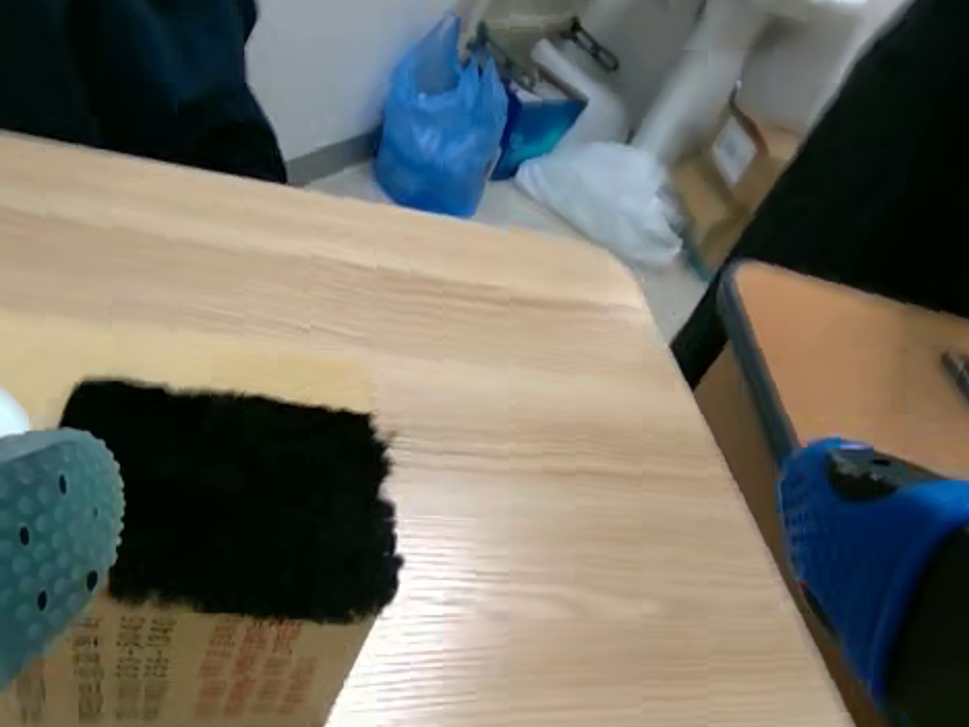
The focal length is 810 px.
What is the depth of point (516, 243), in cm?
57.9
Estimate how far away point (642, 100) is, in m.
2.258
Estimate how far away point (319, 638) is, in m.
0.246
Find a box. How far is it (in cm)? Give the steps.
Position in the image: (727, 177)
Edges: (687, 230), (760, 122)
Size in pixels = √((760 − 687)² + (230 − 122)²) = 130 px
True size ≈ 31.0 cm
Distance = focal length × true size ÷ size in pixels = 810 × 31.0 ÷ 130 = 193.2 cm
